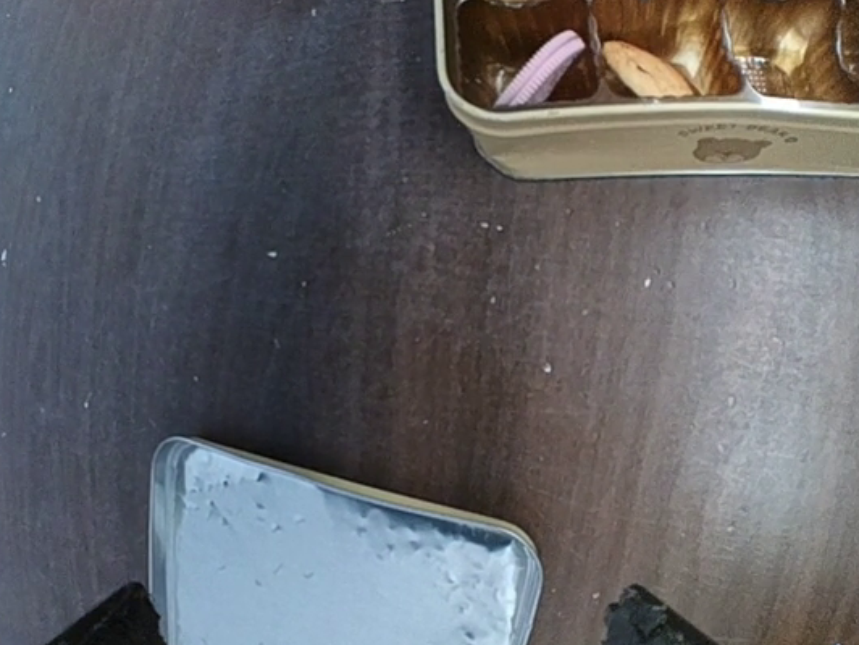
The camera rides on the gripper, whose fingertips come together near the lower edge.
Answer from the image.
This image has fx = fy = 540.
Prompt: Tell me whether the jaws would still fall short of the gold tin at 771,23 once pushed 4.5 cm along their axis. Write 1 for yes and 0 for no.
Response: 1

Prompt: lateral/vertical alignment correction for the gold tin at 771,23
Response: 13 cm to the right; 13 cm up

